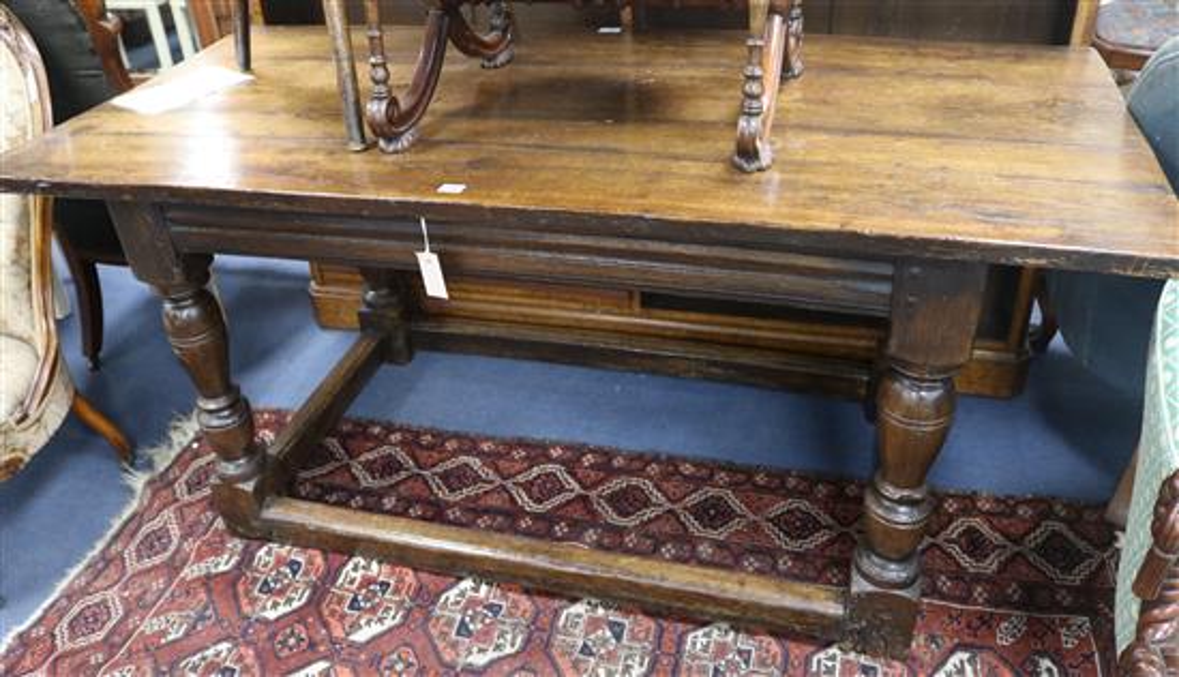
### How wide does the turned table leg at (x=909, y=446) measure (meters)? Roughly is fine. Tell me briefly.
Something like 0.1 metres.

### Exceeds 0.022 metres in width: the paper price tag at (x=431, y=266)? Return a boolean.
True

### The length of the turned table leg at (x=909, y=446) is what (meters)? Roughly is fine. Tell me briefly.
Around 0.7 metres, longest side.

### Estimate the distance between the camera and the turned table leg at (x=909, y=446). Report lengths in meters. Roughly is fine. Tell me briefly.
The depth is 2.4 metres.

